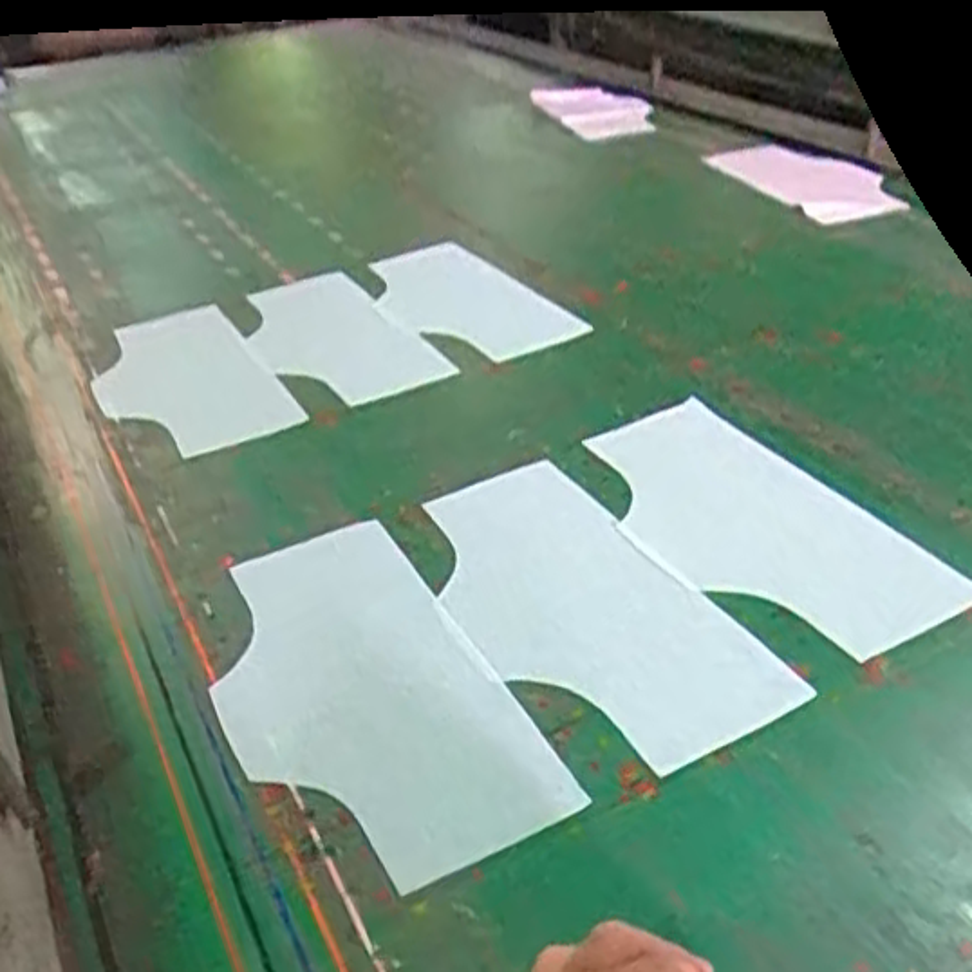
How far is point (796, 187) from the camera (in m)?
1.494
